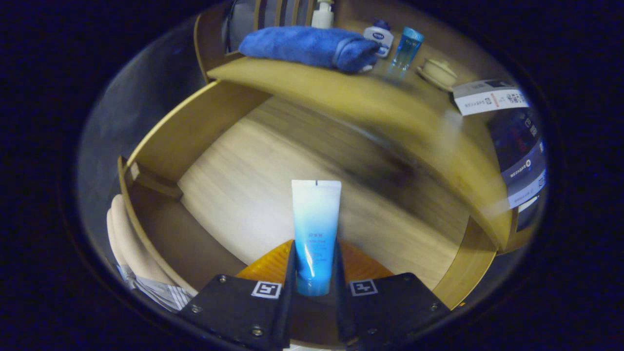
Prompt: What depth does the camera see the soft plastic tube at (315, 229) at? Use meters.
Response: Roughly 0.120 meters from the viewpoint.

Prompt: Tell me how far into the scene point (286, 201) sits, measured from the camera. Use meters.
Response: 0.190 meters, roughly.

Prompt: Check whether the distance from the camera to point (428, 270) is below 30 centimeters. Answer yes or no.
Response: Yes.

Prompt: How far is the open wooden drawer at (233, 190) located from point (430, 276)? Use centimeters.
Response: Roughly 33.4 centimeters in a straight line.

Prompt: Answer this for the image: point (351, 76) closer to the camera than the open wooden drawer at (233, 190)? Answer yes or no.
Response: Yes.

